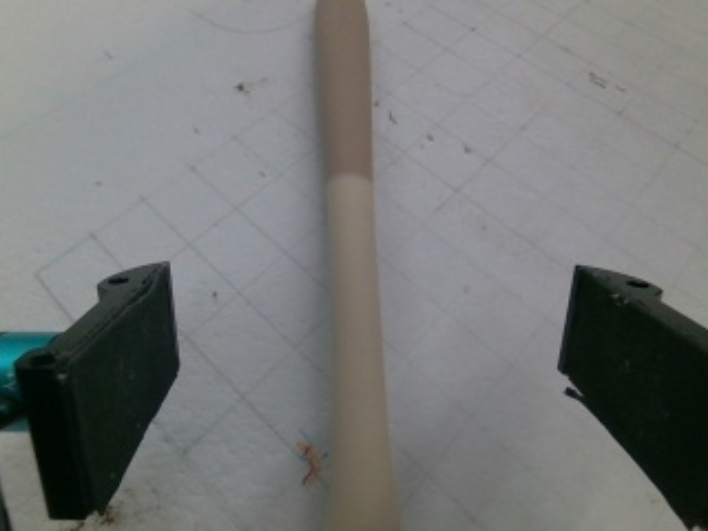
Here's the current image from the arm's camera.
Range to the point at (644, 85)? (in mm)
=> It's 207 millimeters away.
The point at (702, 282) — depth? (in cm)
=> Maybe 16.0 centimeters.
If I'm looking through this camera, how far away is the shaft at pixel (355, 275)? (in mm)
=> Roughly 142 millimeters from the viewpoint.
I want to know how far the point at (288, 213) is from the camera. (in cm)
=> That's 15.6 centimeters.
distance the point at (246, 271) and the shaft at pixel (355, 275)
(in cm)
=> That's roughly 3.3 centimeters.
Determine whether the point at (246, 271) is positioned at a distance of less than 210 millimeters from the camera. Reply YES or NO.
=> YES
